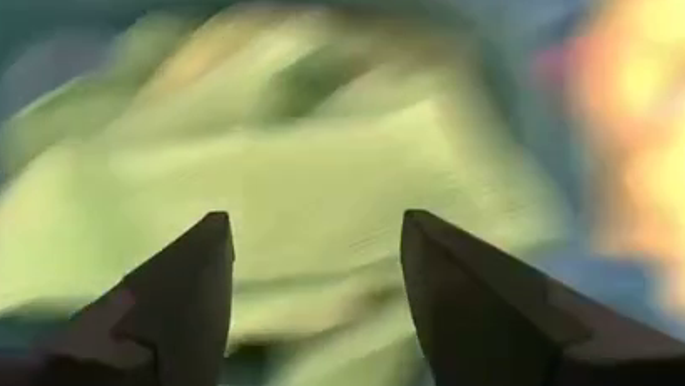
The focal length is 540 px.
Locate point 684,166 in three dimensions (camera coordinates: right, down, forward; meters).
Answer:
(0.127, -0.011, 0.222)

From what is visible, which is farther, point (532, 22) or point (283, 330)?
point (532, 22)

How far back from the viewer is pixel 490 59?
0.706 ft

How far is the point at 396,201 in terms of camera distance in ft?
0.619

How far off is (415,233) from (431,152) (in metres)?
0.089

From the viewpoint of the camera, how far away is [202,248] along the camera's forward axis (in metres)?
0.084

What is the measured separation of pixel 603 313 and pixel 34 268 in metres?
0.172

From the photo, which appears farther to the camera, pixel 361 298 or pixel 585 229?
pixel 585 229

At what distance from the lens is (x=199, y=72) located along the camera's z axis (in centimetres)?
18.4

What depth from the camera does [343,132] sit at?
0.614 feet

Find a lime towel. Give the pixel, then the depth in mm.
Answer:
(286, 176), 183 mm

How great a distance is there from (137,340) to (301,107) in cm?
13.8

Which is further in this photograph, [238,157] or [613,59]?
[613,59]

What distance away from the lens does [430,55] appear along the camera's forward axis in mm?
209

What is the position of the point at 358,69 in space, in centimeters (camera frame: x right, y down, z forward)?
(0.5, -4.6, 20.0)

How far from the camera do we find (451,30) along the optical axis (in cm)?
20.9

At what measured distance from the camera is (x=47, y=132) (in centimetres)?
21.5

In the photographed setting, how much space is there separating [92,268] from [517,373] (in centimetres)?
15.0
